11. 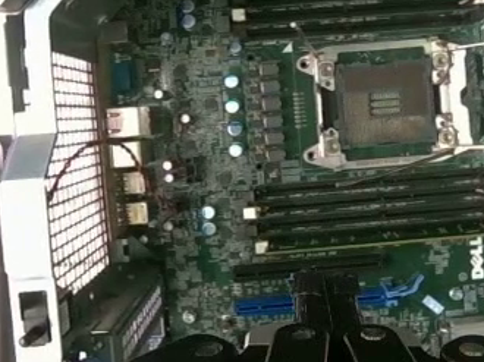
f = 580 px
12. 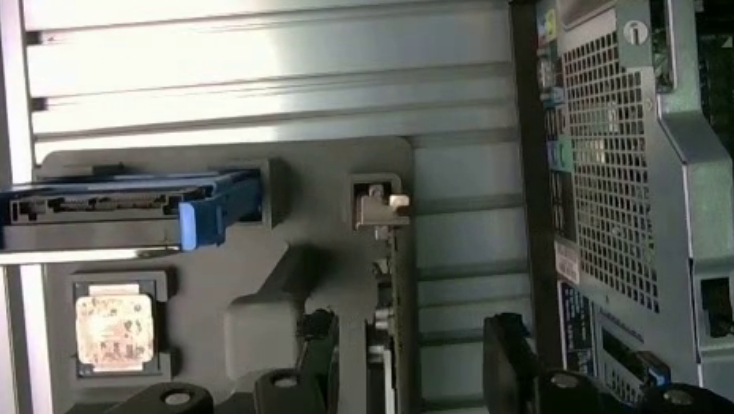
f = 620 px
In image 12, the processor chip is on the left.
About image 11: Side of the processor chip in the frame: right.
